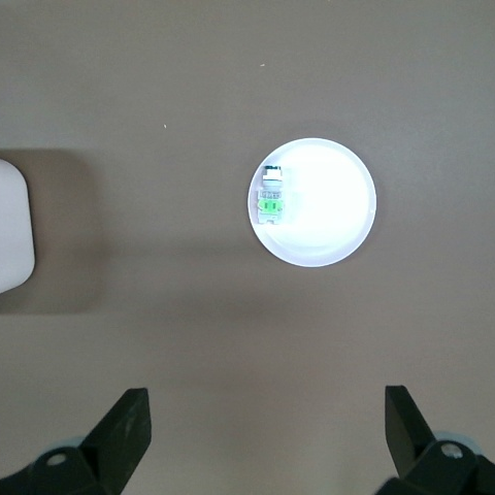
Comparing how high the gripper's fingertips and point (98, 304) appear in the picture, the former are lower.
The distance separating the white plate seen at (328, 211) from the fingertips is 44.3 centimetres.
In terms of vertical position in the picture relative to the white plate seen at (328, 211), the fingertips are further down.
